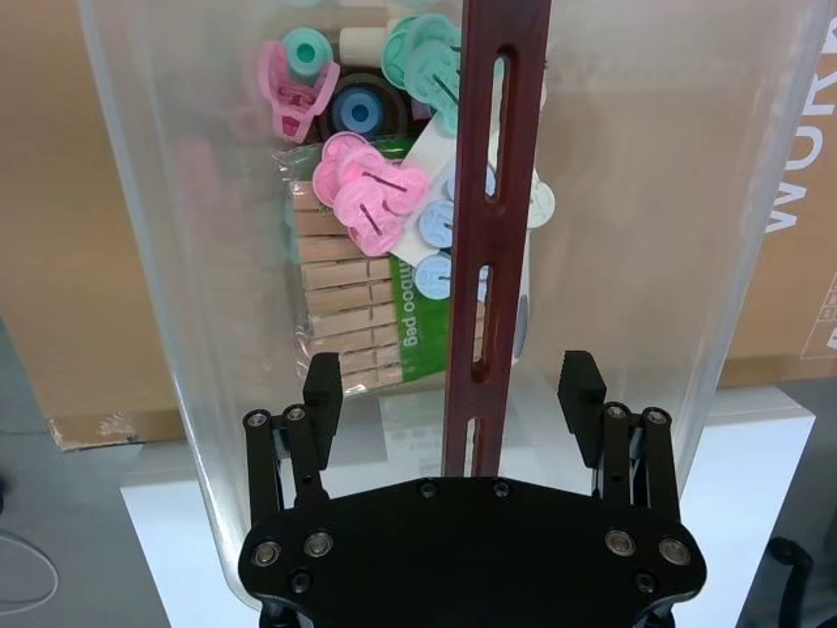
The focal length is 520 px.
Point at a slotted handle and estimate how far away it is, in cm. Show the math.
Position in the image: (501, 29)
Endpoints: (454, 235), (524, 239)
Apparent span = sqrt((524 - 454)^2 + (239 - 235)^2) = 70 px
True span ≈ 1.9 cm
Distance from the camera = focal length * true span / apparent span = 520 * 1.9 / 70 = 14.1 cm
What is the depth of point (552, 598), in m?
0.098
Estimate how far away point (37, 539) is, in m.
1.005
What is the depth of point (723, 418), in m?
0.384
